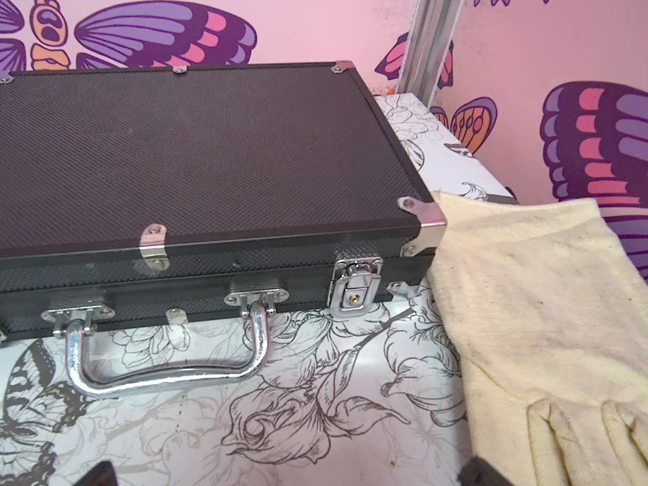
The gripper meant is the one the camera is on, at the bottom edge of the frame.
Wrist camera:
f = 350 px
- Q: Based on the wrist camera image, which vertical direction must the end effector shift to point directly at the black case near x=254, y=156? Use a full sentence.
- For pointing at the black case, the required shift in the wrist image is up.
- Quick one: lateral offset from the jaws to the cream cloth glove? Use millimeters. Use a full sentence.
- The lateral move that lines the hand up with the cream cloth glove is 141 millimetres right.
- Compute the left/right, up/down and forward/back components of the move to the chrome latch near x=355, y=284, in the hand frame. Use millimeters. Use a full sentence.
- The gripper-frame move from the fingertips to the chrome latch near x=355, y=284 is 34 millimetres right, 2 millimetres up and 107 millimetres forward.
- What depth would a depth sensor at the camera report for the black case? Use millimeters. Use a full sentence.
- The distance from the camera to the black case is 214 millimetres.
